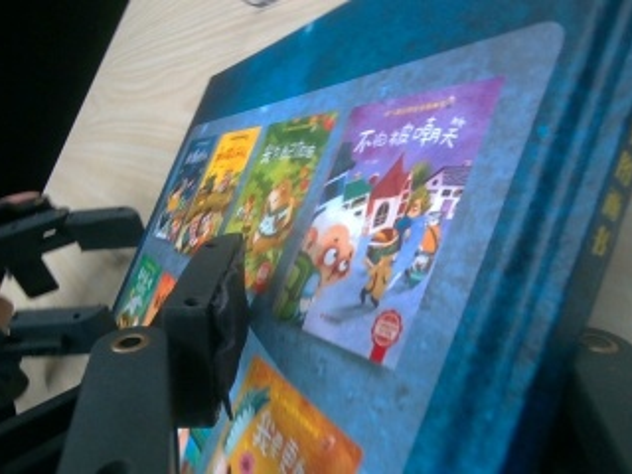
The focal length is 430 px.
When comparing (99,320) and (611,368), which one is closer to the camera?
(611,368)

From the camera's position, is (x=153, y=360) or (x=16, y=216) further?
(x=16, y=216)

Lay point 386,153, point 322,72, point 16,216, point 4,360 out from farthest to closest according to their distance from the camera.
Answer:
point 16,216
point 4,360
point 322,72
point 386,153

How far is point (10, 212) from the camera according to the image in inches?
8.88

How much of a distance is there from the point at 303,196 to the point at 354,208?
1.9 cm

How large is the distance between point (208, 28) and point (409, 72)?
0.244 meters

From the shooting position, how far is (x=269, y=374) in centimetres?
8.8

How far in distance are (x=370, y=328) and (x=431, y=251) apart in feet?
0.053

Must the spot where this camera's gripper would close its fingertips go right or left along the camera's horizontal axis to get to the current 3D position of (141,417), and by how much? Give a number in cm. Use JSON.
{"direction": "left", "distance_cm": 2.4}

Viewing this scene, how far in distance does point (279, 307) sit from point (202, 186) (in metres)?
0.101

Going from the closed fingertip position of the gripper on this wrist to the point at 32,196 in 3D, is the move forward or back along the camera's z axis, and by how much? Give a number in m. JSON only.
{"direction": "forward", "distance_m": 0.123}

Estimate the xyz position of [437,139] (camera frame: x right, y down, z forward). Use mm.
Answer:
(21, -17, 76)

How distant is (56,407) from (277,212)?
0.215 feet

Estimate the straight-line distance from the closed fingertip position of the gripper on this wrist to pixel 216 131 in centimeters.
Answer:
10.4

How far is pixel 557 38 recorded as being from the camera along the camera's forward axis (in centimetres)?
6.4

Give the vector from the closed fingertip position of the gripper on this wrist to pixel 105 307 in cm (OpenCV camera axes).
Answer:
(-9.2, 2.3, 6.3)

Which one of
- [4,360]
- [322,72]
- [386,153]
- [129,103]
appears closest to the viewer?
[386,153]

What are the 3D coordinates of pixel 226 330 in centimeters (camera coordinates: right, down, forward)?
(-1.7, 1.7, 7.9)

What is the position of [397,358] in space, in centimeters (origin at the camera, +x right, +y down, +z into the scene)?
(1.2, 1.8, 6.6)

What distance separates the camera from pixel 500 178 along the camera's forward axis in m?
0.065

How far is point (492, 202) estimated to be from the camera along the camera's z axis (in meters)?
0.064

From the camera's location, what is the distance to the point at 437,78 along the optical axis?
0.081 metres

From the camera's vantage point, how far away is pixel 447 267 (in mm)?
65

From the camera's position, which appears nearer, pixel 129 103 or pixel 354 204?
pixel 354 204

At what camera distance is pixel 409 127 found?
0.270 ft

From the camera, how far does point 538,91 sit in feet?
0.211

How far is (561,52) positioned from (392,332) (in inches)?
1.90
